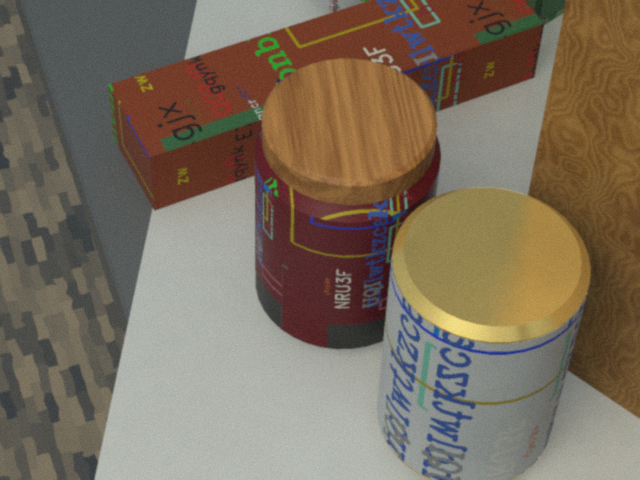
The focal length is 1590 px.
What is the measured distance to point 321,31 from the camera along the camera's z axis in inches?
30.21

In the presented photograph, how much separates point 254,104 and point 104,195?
84mm

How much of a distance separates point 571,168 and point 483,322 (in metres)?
0.078

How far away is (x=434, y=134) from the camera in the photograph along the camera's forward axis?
0.628 m

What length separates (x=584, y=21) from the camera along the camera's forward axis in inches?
21.95

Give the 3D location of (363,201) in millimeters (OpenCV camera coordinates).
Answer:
(17, -15, 619)

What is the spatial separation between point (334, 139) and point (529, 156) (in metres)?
0.177

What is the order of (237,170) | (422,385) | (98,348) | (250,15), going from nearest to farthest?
1. (422,385)
2. (237,170)
3. (250,15)
4. (98,348)

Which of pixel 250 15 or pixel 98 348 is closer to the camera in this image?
pixel 250 15

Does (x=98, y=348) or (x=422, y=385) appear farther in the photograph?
(x=98, y=348)

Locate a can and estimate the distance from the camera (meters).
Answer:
(479,332), 0.571 meters

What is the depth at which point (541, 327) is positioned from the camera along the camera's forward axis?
573 mm

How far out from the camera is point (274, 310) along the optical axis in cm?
69.0

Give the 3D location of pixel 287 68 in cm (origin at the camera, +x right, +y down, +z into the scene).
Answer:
(-1.5, -8.1, 75.1)

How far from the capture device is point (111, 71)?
0.803 metres

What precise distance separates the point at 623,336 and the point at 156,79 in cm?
24.8

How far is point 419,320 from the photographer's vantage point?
0.581 metres

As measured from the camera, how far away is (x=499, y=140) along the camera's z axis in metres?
0.778
